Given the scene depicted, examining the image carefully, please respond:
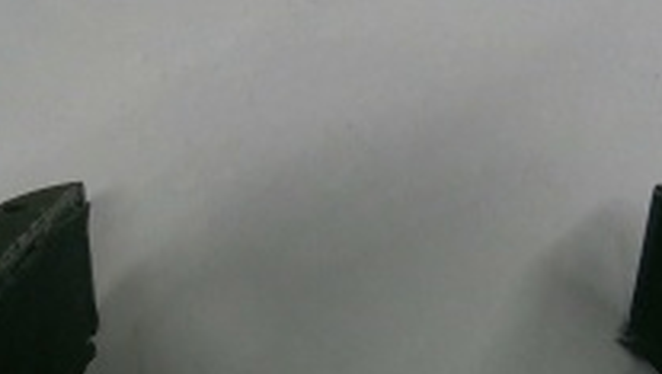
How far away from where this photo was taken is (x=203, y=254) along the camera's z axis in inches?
4.27

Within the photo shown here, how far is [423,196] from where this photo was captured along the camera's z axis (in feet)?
0.37

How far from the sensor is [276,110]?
12.0cm

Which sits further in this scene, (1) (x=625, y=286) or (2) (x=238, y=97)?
(2) (x=238, y=97)

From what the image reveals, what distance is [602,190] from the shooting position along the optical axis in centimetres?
11.5

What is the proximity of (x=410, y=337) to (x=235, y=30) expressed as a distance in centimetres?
6.4

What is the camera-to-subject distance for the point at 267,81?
122 mm

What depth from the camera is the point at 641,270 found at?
0.09 m

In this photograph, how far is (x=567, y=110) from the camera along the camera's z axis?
4.82 inches

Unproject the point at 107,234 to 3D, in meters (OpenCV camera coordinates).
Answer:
(-0.033, 0.007, 0.100)

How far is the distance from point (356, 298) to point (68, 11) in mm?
77

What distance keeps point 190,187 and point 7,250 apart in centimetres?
4.3

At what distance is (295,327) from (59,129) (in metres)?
0.05

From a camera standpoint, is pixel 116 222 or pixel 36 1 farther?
pixel 36 1

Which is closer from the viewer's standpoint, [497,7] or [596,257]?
[596,257]

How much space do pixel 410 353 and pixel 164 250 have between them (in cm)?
4.0

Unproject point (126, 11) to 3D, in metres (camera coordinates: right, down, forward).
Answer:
(-0.039, -0.033, 0.128)

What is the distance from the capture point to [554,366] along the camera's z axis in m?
0.09

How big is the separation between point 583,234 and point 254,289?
0.05 metres

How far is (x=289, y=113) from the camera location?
4.71 inches

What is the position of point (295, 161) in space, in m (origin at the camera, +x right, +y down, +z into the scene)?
(-0.006, -0.004, 0.116)
